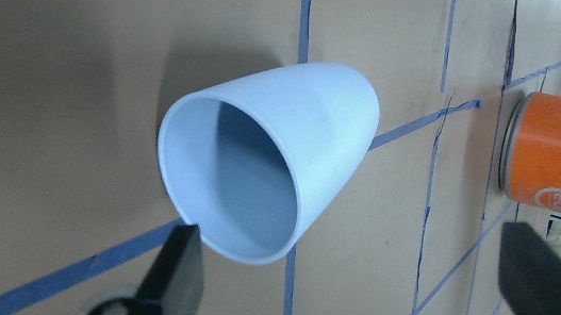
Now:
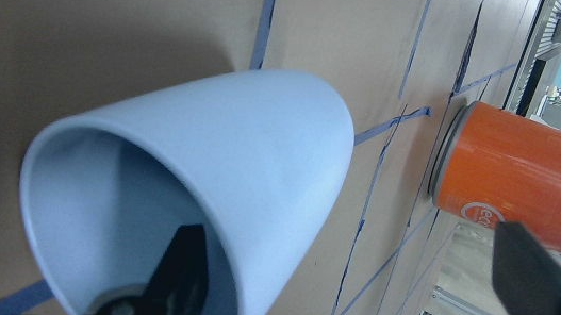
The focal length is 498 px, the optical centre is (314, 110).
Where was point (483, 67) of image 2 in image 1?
[537, 60]
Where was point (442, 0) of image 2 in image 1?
[468, 1]
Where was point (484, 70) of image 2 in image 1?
[539, 63]
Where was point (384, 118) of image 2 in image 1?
[430, 110]
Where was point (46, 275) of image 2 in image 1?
[179, 210]
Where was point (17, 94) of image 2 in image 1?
[149, 91]
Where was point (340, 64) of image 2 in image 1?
[375, 63]
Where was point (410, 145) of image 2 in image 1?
[466, 136]
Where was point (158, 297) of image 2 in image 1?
on the gripper
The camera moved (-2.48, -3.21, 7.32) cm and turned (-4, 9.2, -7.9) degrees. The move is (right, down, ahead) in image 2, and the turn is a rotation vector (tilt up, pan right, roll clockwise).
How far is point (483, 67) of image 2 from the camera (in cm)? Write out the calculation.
In image 1: (537, 60)
Lens distortion: small
Corrected for the turn = (537, 60) rotated by (4, -9.2, 7.9) degrees = (455, 53)
Disparity in x = 455 - 483 = -28 px
Pixels from centre = 455 - 314 = 141 px
Depth = (focal length · move right - pixels from centre · move ahead) / disparity = (498 · (-2.48) - 141 · 7.32) / (-28) = (-1235.04 - 1032.12) / (-28) = -2267.16 / (-28) = 81.0 cm
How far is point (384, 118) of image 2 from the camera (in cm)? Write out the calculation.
In image 1: (430, 110)
Lens distortion: small
Corrected for the turn = (430, 110) rotated by (4, -9.2, 7.9) degrees = (350, 86)
Disparity in x = 350 - 384 = -34 px
Pixels from centre = 350 - 314 = 36 px
Depth = (focal length · move right - pixels from centre · move ahead) / disparity = (498 · (-2.48) - 36 · 7.32) / (-34) = (-1235.04 - 263.52) / (-34) = -1498.56 / (-34) = 44.1 cm
